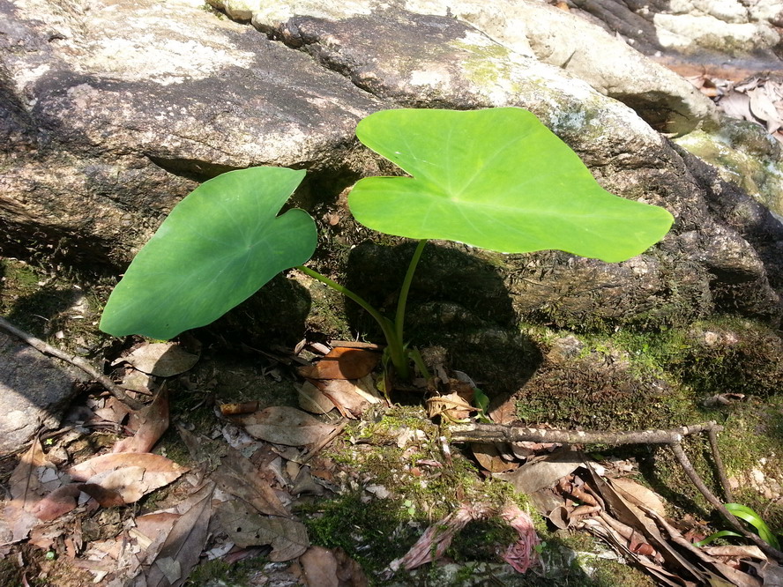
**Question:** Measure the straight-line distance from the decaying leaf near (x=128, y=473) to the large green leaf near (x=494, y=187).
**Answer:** That's roughly 12.3 inches.

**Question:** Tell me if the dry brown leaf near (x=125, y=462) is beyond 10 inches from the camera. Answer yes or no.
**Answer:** Yes

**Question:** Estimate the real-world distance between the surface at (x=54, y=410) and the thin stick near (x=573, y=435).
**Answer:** I get 14.9 inches.

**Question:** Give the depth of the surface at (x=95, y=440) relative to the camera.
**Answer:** That's 18.8 inches.

